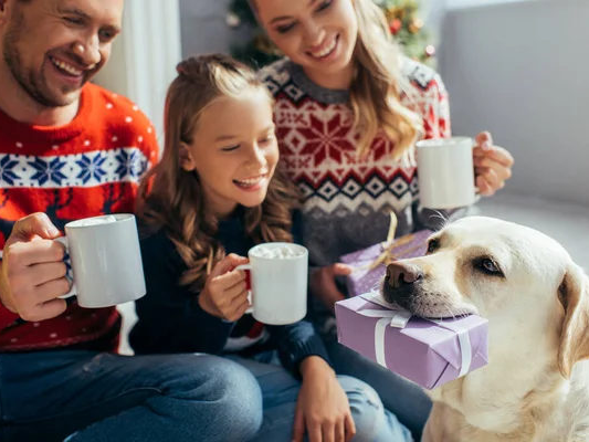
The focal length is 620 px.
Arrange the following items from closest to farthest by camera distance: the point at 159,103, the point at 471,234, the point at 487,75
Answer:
the point at 471,234
the point at 159,103
the point at 487,75

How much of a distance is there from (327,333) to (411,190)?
0.43 meters

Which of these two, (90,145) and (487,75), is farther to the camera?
(487,75)

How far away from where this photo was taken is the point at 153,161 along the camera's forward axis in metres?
1.56

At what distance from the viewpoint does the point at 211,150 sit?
1.40 m

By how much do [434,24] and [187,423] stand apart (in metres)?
3.86

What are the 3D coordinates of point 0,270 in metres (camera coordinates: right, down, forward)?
(-0.51, 0.09, 1.07)

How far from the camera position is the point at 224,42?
3693 mm

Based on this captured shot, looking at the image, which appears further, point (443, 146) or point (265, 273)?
point (443, 146)

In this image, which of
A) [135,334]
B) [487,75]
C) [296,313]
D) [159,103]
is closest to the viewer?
[296,313]

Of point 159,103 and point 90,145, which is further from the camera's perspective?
point 159,103

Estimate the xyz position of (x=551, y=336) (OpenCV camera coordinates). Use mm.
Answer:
(392, 176, 959)

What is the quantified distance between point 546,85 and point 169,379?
10.9 feet

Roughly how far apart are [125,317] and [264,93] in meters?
1.19

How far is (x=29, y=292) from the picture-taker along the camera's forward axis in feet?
3.34

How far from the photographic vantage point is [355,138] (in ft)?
5.27

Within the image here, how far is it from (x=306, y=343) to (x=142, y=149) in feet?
2.00

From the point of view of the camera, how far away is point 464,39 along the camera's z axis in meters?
4.28

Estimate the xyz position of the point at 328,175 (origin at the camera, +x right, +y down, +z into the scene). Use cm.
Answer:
(9, -12, 159)

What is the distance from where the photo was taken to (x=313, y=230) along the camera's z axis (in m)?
1.60

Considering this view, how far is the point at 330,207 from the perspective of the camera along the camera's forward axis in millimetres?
1593

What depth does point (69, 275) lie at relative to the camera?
3.49 ft

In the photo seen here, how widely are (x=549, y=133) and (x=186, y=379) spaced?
10.8 ft
